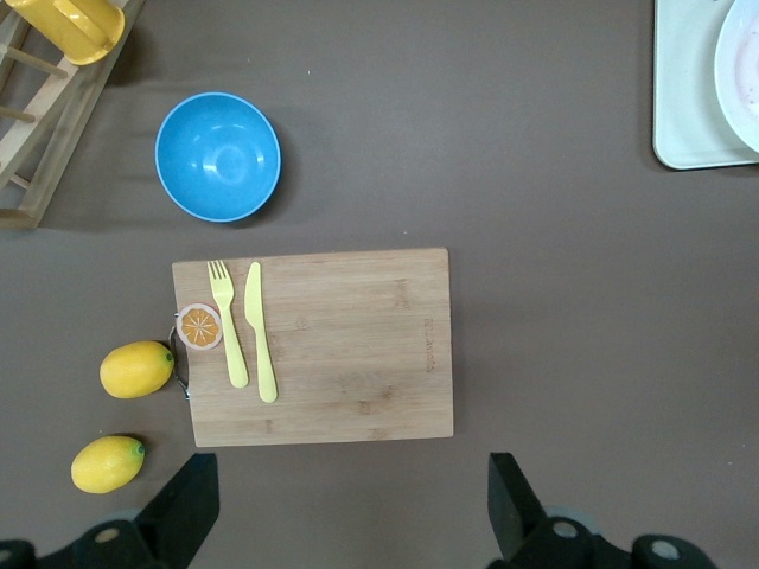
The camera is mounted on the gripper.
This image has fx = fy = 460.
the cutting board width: 325mm
